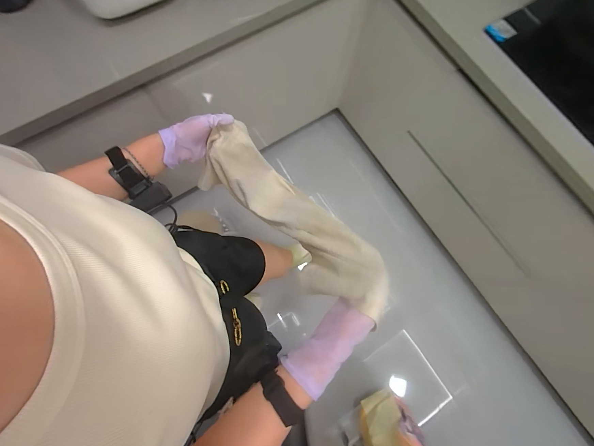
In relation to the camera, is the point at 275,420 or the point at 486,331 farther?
the point at 486,331

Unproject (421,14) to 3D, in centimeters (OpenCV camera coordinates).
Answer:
(36.7, -61.7, 78.1)

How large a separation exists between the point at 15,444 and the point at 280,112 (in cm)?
151.3

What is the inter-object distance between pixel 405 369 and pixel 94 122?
2848 mm

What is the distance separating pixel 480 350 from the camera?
6.979 ft

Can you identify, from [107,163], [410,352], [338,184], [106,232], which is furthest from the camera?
[410,352]

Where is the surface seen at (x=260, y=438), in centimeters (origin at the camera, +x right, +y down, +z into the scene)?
(-4.2, 24.9, 30.5)

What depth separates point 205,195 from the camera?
49.02 inches

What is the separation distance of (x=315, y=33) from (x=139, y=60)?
65.0cm

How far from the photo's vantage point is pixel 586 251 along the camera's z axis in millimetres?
843

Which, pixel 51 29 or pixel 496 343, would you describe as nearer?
pixel 51 29

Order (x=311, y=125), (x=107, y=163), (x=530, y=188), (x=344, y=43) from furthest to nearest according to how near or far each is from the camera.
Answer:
(x=311, y=125), (x=344, y=43), (x=530, y=188), (x=107, y=163)

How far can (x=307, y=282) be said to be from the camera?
0.504 m

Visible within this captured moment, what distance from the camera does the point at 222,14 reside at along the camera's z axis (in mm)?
787

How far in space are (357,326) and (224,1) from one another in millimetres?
927

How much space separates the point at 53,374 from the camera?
0.143 metres

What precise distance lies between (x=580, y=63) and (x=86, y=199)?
110.7 centimetres

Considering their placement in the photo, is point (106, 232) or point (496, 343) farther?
point (496, 343)

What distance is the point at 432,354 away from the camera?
239.6 cm

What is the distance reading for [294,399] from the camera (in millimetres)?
316

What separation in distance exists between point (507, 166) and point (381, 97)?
57.6 centimetres

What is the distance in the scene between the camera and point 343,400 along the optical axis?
4.039ft

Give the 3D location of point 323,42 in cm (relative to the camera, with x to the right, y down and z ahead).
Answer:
(10.9, -73.4, 107.6)
